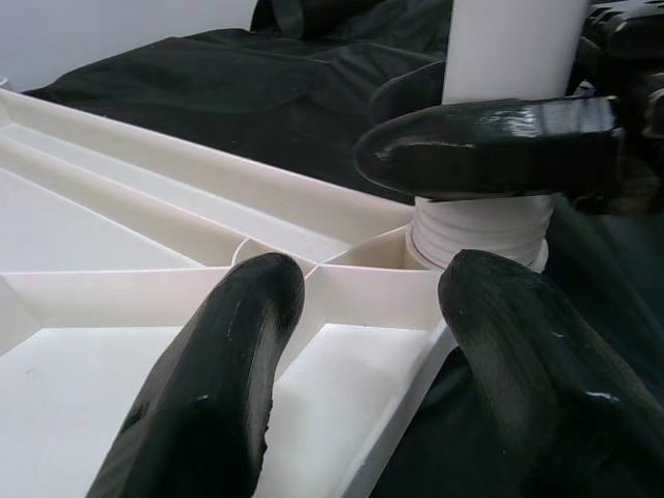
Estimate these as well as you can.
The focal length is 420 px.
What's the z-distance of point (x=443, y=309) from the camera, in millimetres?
Maybe 102 millimetres.

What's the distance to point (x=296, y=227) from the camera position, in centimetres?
It's about 22.5 centimetres away.

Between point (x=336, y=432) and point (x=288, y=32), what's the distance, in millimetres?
Approximately 583 millimetres.

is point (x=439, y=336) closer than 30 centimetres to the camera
Yes

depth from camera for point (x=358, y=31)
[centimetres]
58.0 centimetres, roughly.

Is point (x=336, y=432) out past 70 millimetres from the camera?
Yes

